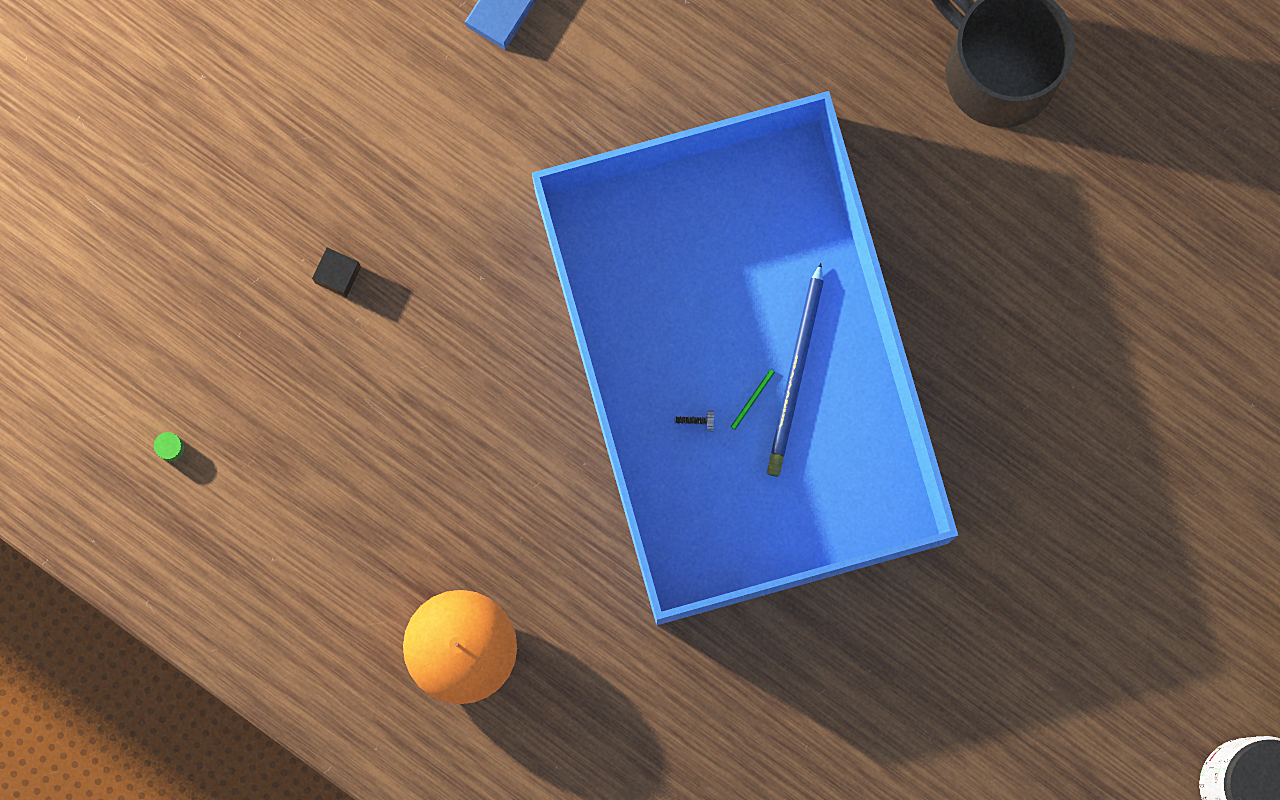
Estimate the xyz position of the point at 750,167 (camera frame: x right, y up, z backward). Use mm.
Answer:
(74, 155, -2309)

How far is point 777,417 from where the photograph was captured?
2.290 metres

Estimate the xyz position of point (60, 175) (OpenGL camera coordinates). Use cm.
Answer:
(-38.8, 15.0, -231.2)

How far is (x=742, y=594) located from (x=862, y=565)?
0.307 feet

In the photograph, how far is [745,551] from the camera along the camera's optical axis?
2279 mm

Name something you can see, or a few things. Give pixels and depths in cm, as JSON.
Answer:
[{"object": "bolt", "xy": [698, 420], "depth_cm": 228.0}]

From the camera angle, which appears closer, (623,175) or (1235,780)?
(1235,780)

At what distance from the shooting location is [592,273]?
2.301 meters

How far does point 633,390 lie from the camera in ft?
7.519

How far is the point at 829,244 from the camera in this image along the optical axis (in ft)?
7.555

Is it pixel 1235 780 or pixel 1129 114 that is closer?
pixel 1235 780

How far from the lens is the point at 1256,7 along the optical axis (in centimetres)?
232.4

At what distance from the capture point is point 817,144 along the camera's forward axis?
2.311 metres

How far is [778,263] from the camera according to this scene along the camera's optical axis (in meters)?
2.301

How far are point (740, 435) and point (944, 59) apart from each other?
0.289 meters

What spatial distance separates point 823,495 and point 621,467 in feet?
0.442

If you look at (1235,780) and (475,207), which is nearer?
(1235,780)

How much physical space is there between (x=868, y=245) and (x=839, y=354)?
0.096 m
